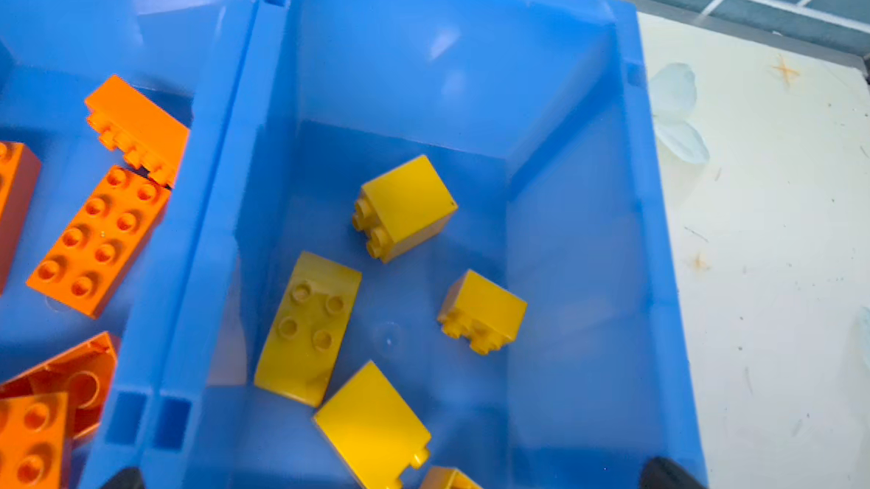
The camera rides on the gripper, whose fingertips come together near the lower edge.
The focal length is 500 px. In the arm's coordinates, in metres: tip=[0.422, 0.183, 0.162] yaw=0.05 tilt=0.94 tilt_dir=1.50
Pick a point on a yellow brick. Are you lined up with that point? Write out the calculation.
Yellow brick: at (314, 313)
Where the gripper would land, going straight down: (327, 471)
Offset right in the image ~ -0.011 m
Offset up in the image ~ 0.060 m
Image right, in the arm's axes = (cos(yaw), sin(yaw)) = (cos(0.05), sin(0.05)) = (0.999, 0.050)
Image up, in the arm's axes = (-sin(yaw), cos(yaw)) = (-0.050, 0.999)
Move = offset right * image right + offset up * image up = -0.011 * (0.999, 0.050) + 0.060 * (-0.050, 0.999) = (-0.014, 0.059) m
Target = tip + move = (0.422, 0.183) + (-0.014, 0.059) = (0.408, 0.242) m
Length of the move = sqrt((-0.014)**2 + 0.059**2) = 0.061 m
Lined up (within 0.02 m)? 0.061 >= 0.02, so no
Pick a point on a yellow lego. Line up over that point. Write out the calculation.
Yellow lego: at (378, 436)
Where the gripper would land, going straight down: (327, 471)
Offset right in the image ~ 0.018 m
Offset up in the image ~ 0.012 m
Image right, in the arm's axes = (cos(yaw), sin(yaw)) = (cos(0.05), sin(0.05)) = (0.999, 0.050)
Image up, in the arm's axes = (-sin(yaw), cos(yaw)) = (-0.050, 0.999)
Move = offset right * image right + offset up * image up = 0.018 * (0.999, 0.050) + 0.012 * (-0.050, 0.999) = (0.017, 0.013) m
Target = tip + move = (0.422, 0.183) + (0.017, 0.013) = (0.439, 0.196) m
Length of the move = sqrt(0.017**2 + 0.013**2) = 0.021 m
Lined up before moving (within 0.02 m)? 0.021 >= 0.02, so no
